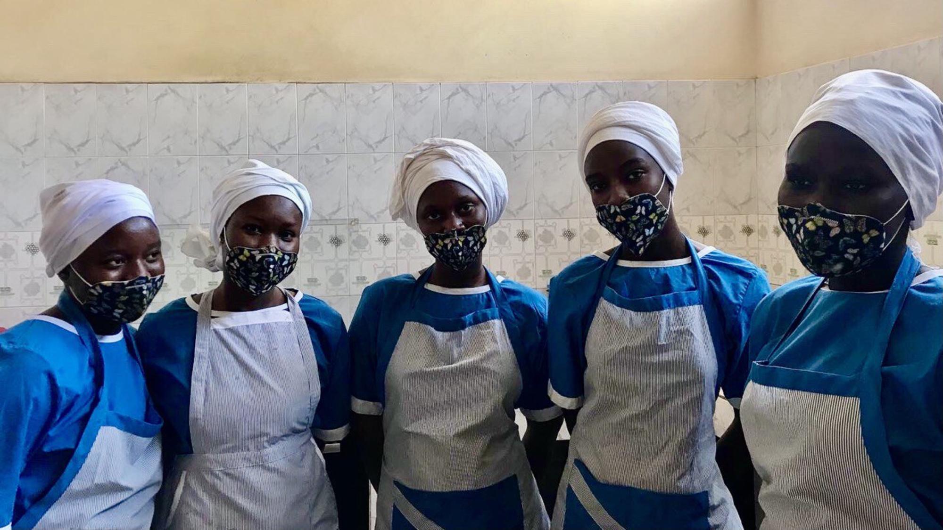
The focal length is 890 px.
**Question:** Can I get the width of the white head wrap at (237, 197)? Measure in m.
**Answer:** 0.19

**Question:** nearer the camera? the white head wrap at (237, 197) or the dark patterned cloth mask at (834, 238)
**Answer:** dark patterned cloth mask

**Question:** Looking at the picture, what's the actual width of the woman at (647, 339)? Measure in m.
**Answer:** 0.37

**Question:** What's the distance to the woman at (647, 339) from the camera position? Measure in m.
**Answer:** 1.67

